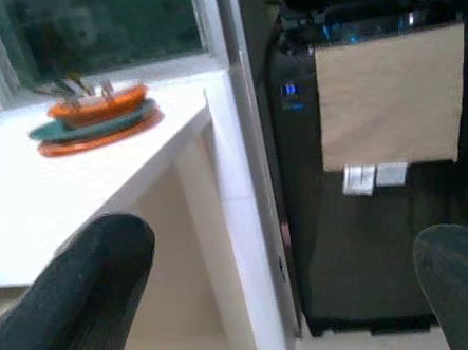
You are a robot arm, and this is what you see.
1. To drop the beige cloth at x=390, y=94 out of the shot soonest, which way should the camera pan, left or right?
Left.
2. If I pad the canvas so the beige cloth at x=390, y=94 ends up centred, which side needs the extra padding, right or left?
Right.
